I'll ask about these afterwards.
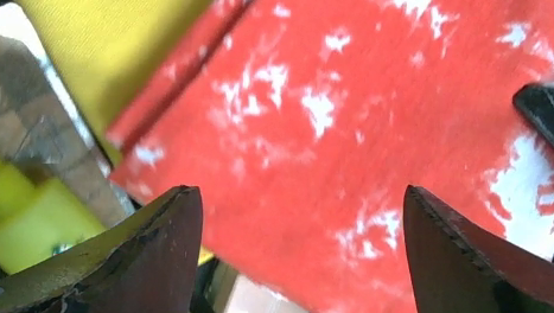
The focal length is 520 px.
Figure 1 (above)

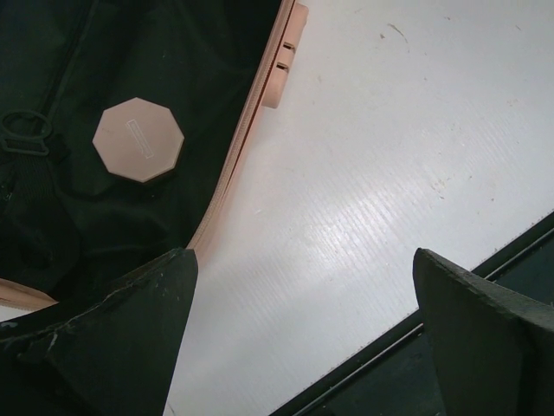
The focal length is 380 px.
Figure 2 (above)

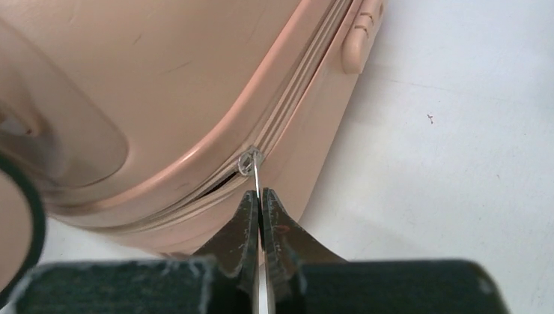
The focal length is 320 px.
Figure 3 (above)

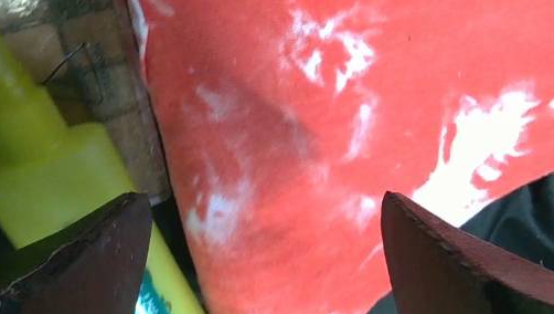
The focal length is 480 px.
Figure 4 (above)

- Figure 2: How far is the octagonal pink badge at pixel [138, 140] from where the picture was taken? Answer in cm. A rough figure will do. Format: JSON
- {"value_cm": 31}
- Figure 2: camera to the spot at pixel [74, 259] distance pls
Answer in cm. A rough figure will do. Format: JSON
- {"value_cm": 30}
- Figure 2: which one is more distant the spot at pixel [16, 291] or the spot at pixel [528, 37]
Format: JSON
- {"value": "spot at pixel [528, 37]"}
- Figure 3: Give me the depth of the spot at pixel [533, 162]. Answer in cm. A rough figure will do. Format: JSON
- {"value_cm": 22}
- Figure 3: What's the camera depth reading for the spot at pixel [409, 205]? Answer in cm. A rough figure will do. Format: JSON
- {"value_cm": 23}
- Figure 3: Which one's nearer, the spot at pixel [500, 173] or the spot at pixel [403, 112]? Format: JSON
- {"value": "spot at pixel [500, 173]"}
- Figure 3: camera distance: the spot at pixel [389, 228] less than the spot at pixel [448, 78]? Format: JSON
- {"value": true}
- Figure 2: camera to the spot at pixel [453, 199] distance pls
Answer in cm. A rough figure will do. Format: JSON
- {"value_cm": 34}
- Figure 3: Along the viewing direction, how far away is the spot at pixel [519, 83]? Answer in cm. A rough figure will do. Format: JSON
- {"value_cm": 26}
